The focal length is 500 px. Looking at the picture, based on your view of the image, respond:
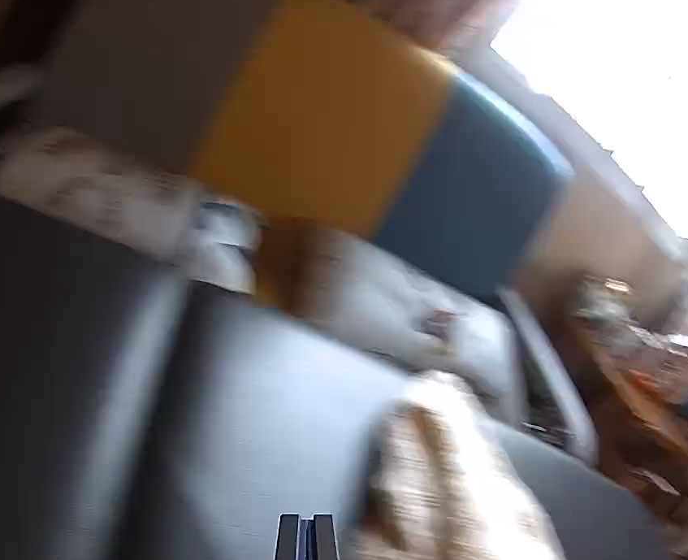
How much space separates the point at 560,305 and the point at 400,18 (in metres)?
0.963

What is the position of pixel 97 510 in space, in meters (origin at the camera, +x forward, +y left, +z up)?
(0.251, 0.149, -0.133)

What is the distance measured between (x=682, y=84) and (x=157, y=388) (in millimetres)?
1682

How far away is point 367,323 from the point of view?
826 mm

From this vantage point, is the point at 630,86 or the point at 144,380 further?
the point at 630,86

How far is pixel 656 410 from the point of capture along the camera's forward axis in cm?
124.5

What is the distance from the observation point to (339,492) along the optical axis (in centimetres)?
37.1

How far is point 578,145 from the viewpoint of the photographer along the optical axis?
1.284 meters

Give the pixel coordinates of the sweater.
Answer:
[468,543]

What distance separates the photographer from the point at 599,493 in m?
0.667

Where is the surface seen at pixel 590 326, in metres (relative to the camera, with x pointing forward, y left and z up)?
(1.344, -0.721, -0.103)

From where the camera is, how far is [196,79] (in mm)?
842

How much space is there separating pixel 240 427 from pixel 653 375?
54.00 inches

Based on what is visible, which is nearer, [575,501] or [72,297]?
[72,297]

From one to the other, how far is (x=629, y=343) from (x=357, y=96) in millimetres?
994

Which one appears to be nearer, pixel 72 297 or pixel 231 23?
pixel 72 297

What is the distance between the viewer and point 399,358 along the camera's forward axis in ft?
2.728

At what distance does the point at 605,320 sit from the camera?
4.319ft
